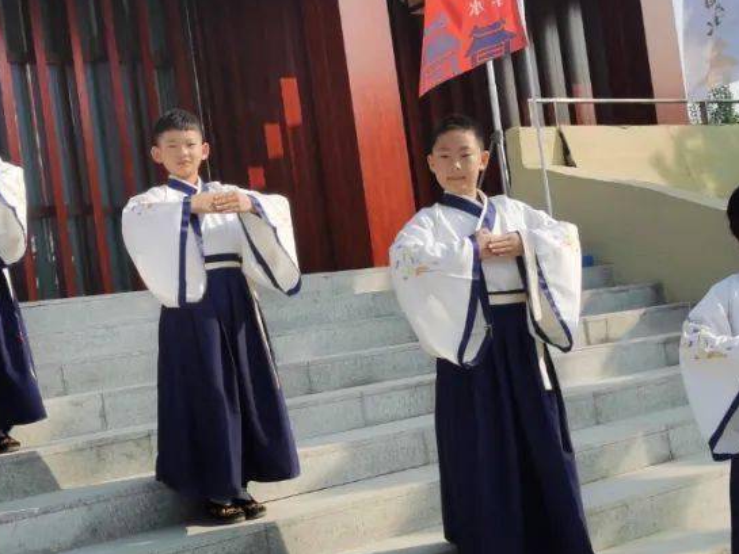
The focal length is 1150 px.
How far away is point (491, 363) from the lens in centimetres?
408

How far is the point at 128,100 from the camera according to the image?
380 inches

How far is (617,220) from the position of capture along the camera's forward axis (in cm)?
900

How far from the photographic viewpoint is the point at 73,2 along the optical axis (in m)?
9.28

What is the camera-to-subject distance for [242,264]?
4629 millimetres

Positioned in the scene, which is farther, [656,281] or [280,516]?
[656,281]

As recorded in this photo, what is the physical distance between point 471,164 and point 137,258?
1376mm

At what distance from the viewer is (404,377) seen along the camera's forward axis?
6658 mm

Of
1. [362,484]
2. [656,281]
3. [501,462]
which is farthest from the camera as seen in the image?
[656,281]

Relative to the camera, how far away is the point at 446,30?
8.17 metres

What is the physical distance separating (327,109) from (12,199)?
4.67m

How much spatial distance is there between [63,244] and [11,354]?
14.0 feet

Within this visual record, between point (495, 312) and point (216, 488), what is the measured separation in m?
1.27

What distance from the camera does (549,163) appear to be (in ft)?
31.8

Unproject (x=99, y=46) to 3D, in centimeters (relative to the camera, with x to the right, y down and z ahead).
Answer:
(-226, -193, 950)

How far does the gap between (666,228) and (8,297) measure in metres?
5.29

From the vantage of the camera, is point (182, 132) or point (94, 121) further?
point (94, 121)

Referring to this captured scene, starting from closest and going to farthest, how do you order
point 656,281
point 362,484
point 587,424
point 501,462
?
point 501,462 < point 362,484 < point 587,424 < point 656,281

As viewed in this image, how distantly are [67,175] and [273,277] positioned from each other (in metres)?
5.21

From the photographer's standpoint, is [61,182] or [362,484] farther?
[61,182]

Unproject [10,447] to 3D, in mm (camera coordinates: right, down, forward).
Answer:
(-1585, 754, 4935)

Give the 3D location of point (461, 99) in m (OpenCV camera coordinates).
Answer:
(0.91, -1.78, 11.64)

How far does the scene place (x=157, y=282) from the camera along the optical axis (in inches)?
176
